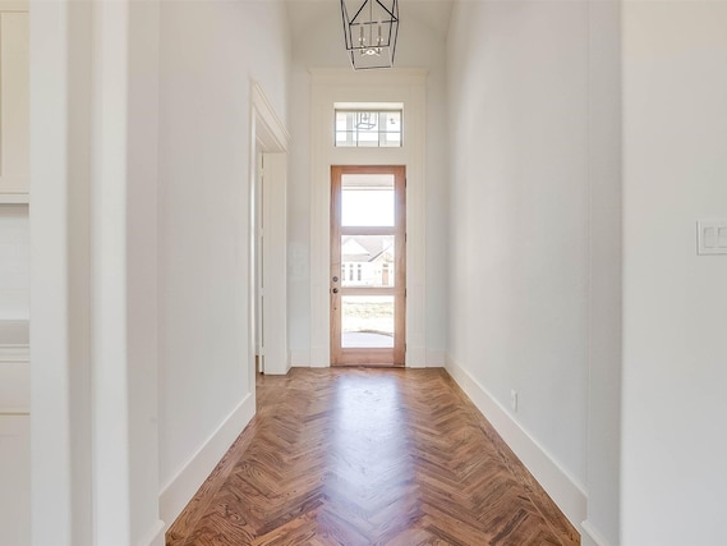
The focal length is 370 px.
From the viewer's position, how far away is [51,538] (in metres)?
1.15

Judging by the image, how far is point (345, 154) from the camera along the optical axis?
4409mm

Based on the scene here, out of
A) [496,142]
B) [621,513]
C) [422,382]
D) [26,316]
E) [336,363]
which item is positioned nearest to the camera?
[621,513]

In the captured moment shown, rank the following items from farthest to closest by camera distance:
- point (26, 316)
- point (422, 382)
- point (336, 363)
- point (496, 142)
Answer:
1. point (336, 363)
2. point (422, 382)
3. point (496, 142)
4. point (26, 316)

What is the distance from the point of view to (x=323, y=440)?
2.45 meters

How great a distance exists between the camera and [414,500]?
1.79 meters

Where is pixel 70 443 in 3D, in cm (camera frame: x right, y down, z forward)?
(-90, 52, 116)

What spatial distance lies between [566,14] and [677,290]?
1344 millimetres

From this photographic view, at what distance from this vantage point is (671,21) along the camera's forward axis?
1.23 metres

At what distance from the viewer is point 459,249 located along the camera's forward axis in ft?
12.3

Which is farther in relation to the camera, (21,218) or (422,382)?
(422,382)

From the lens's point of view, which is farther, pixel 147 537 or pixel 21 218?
pixel 21 218

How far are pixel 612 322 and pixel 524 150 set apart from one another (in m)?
1.26

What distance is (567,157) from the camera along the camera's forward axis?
5.61 feet

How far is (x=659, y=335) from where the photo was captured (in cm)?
123

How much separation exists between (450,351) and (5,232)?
3.67 meters

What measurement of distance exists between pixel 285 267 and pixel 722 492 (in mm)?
3609

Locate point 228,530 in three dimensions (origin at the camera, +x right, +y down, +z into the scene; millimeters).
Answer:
(-580, 1102, 1609)

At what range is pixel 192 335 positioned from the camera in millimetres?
1889

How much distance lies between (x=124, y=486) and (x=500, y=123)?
2779 mm

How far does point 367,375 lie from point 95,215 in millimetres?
3225

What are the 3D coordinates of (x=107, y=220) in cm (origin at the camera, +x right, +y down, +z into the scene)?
(-84, -17, 124)

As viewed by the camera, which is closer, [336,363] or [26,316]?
[26,316]
